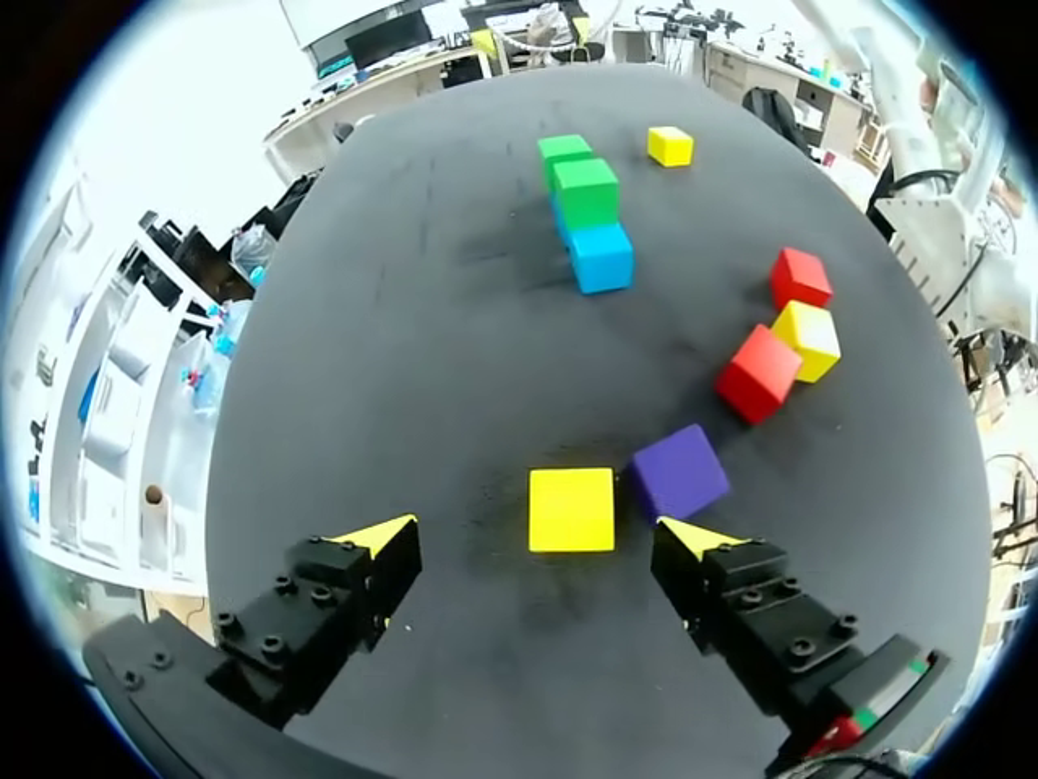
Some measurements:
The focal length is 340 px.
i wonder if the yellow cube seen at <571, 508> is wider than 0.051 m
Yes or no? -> No
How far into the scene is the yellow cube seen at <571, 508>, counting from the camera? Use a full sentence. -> The image puts the yellow cube seen at <571, 508> at a depth of 0.116 m.
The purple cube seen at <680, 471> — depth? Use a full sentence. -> In this image, the depth of the purple cube seen at <680, 471> is roughly 0.115 m.
